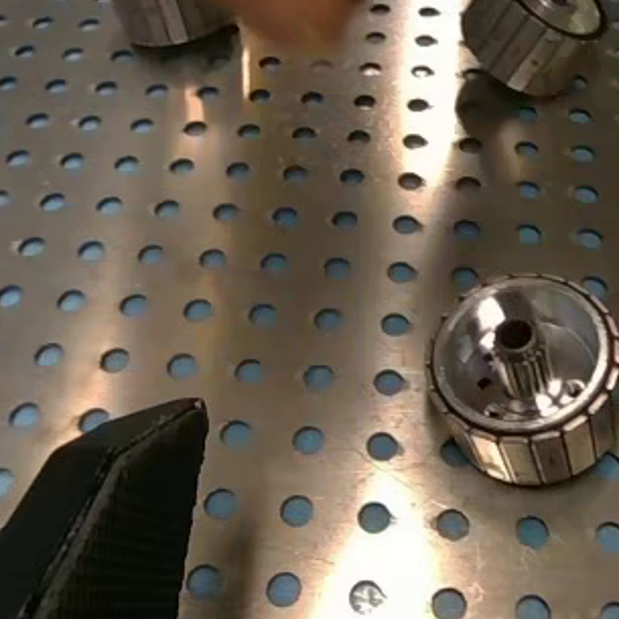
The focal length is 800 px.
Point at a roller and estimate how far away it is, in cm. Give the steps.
Pixel: (526, 376)
Edge pixels: (524, 277), (524, 486)
Apparent size = 486 - 277 = 209 px
Actual size ≈ 4.1 cm
Distance = focal length * actual size / apparent size = 800 * 4.1 / 209 = 15.7 cm
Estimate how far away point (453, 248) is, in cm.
19.1
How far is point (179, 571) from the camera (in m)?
0.092
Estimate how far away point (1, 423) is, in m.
0.166
